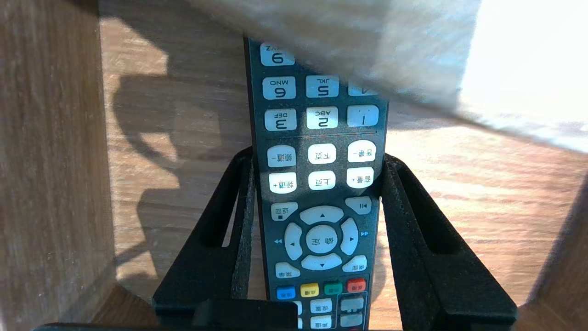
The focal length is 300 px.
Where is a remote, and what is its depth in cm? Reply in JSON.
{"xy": [322, 216], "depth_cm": 12.5}
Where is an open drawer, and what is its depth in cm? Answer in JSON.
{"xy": [45, 183], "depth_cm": 9.6}
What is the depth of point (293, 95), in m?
0.110
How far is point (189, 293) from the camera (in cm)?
7.2
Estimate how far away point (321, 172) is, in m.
0.119
